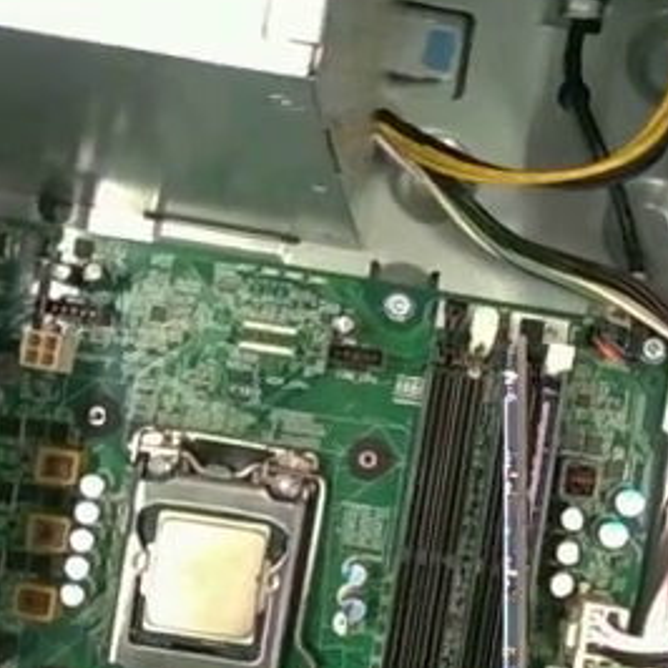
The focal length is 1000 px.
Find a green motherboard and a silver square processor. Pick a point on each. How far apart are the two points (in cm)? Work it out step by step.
Green motherboard: at (51, 415), depth ≈ 27.2 cm
Silver square processor: at (207, 558), depth ≈ 26.7 cm
Offset in the image plane ≈ 5.8 cm
Depth offset = 27.2 - 26.7 = 0.5 cm
Straight-line distance = √(offset in the image plane² + depth offset²) = √(5.8² + 0.5²) = 5.8 cm
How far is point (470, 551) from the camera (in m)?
0.276
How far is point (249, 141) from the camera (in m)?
0.178
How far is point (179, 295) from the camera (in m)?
0.276
